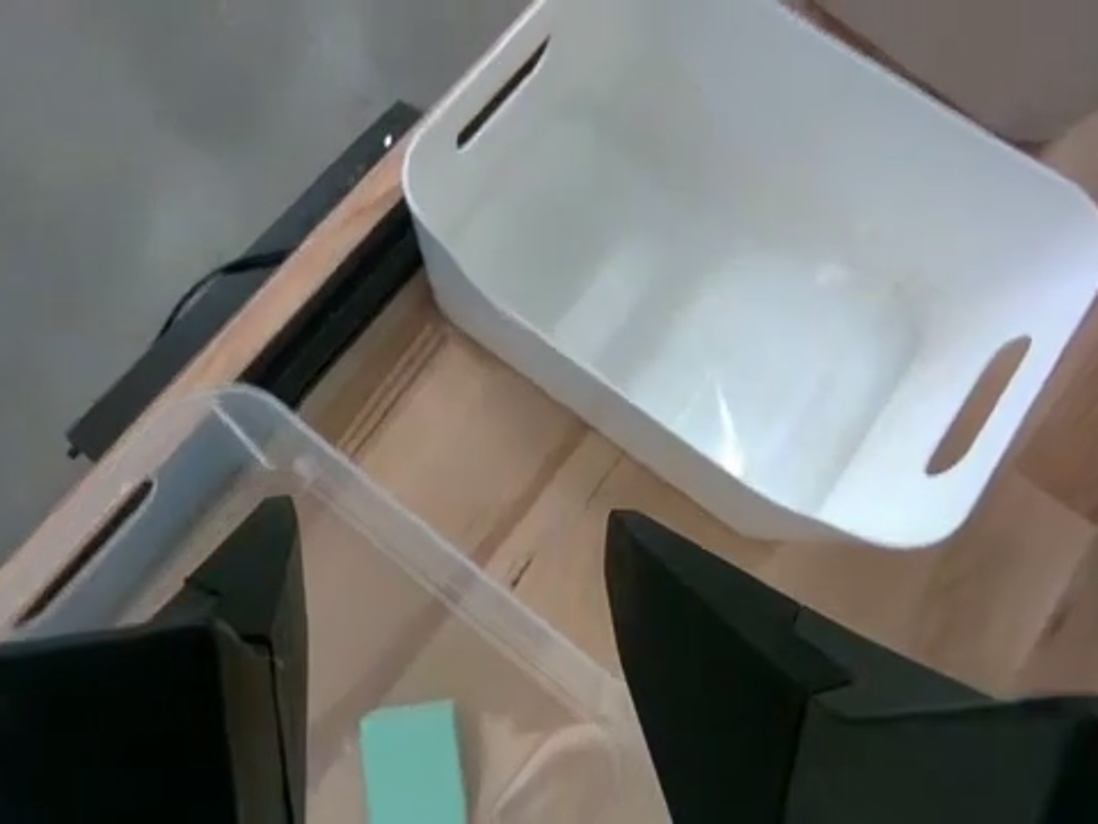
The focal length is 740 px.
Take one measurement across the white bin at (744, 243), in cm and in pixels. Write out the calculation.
Real size ≈ 19.7 cm
Edge pixels: (460, 85), (1017, 425)
Size in pixels = √((1017 - 460)² + (425 - 85)²) = 653 px
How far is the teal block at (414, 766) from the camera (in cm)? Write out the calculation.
Real size ≈ 2.9 cm
Edge pixels: (365, 772), (459, 761)
Size in pixels = √((459 - 365)² + (772 - 761)²) = 95 px
Distance = focal length · real size / size in pixels = 740 · 2.9 / 95 = 22.6 cm
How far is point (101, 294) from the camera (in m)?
1.18
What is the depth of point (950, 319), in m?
0.29
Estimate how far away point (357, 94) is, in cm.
128.0
